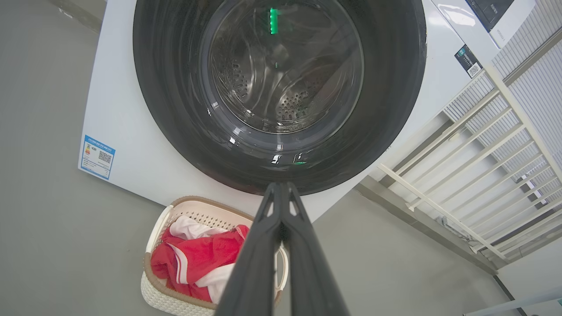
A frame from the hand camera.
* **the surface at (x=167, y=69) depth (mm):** 354
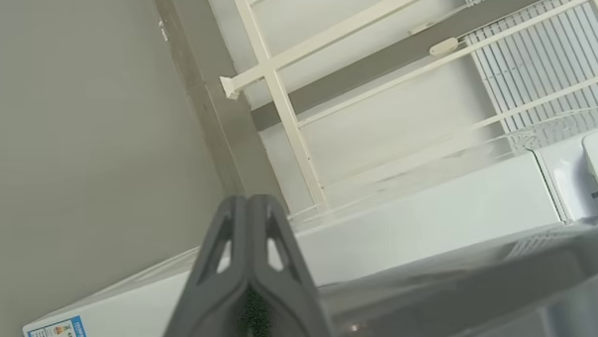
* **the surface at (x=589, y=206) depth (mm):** 431
